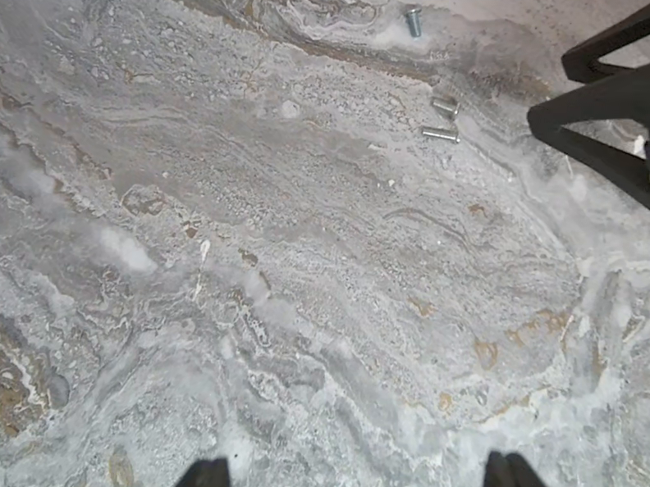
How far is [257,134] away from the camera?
30.8 centimetres

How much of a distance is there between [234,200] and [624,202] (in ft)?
0.744

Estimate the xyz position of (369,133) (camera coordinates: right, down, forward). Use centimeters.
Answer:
(2.6, -6.0, 31.2)

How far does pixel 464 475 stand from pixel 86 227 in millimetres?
231

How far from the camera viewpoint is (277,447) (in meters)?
0.297

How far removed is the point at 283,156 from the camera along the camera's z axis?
12.14 inches

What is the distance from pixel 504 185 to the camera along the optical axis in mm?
314

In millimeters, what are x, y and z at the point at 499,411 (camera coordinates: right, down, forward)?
(94, 82, 304)

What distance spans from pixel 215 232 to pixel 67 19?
0.142m

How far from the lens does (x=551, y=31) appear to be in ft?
1.062

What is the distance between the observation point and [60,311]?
11.64 inches

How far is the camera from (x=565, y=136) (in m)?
0.243

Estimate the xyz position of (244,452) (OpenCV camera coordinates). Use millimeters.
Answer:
(-39, 95, 296)

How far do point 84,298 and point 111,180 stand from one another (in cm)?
5.8

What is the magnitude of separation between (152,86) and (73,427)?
16.7 centimetres

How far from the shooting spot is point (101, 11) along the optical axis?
309 mm

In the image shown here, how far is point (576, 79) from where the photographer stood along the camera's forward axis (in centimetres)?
26.9

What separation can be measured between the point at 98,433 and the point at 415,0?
28.0cm
